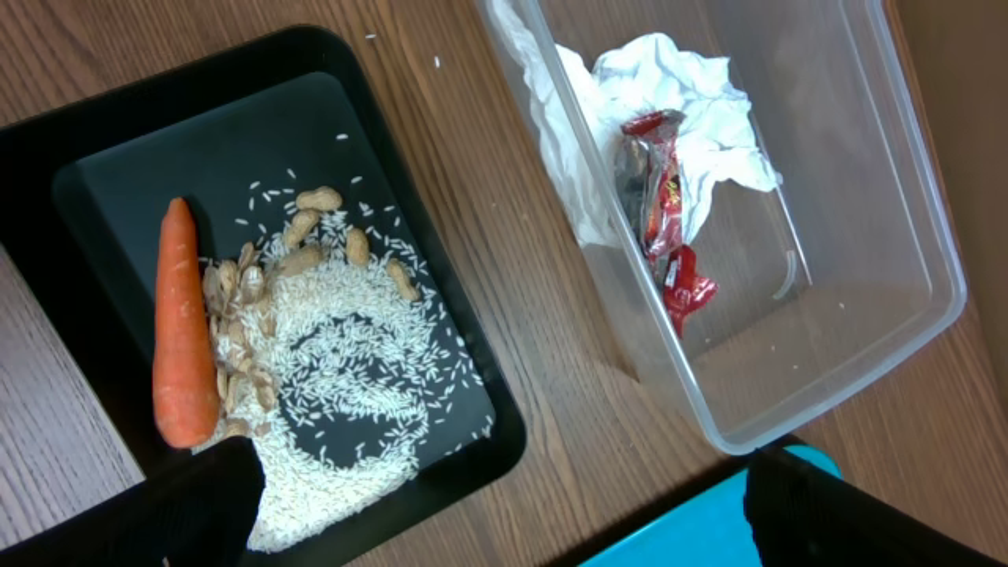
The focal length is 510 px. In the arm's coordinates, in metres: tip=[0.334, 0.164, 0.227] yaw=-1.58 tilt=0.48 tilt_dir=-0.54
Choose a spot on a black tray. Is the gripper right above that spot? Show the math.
Black tray: pixel (82, 270)
Where the gripper would land: (409, 322)
Error right in the picture: about -0.175 m
Error up in the picture: about 0.030 m
Picture right, in the arm's axes = (cos(yaw), sin(yaw)) = (cos(-1.58), sin(-1.58)) = (-0.009, -1.000)
Picture up, in the arm's axes = (-sin(yaw), cos(yaw)) = (1.000, -0.009)
Move = error right * picture right + error up * picture up = -0.175 * (-0.009, -1.000) + 0.030 * (1.000, -0.009) = (0.032, 0.175) m
Target = tip + move = (0.334, 0.164) + (0.032, 0.175) = (0.366, 0.339) m
Distance to move = sqrt(0.032^2 + 0.175^2) = 0.178 m
Lined up (within 0.02 m)? 0.178 >= 0.02, so no
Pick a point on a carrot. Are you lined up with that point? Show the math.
Carrot: pixel (186, 402)
Where the gripper would land: (409, 322)
Error right in the picture: about -0.119 m
Error up in the picture: about -0.038 m
Picture right, in the arm's axes = (cos(yaw), sin(yaw)) = (cos(-1.58), sin(-1.58)) = (-0.009, -1.000)
Picture up, in the arm's axes = (-sin(yaw), cos(yaw)) = (1.000, -0.009)
Move = error right * picture right + error up * picture up = -0.119 * (-0.009, -1.000) + (-0.038) * (1.000, -0.009) = (-0.037, 0.119) m
Target = tip + move = (0.334, 0.164) + (-0.037, 0.119) = (0.297, 0.283) m
Distance to move = sqrt((-0.037)^2 + 0.119^2) = 0.125 m
Lined up (within 0.02 m)? 0.125 >= 0.02, so no
